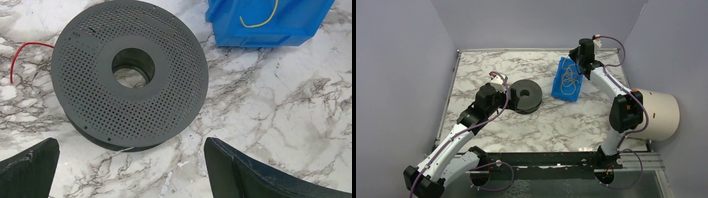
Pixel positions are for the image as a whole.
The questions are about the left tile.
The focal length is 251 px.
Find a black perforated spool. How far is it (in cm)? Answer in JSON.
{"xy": [88, 80], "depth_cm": 29.9}
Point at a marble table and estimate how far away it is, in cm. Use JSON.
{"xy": [302, 115], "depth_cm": 41.7}
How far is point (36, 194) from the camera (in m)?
0.12
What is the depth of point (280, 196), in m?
0.07
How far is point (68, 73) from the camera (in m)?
0.30
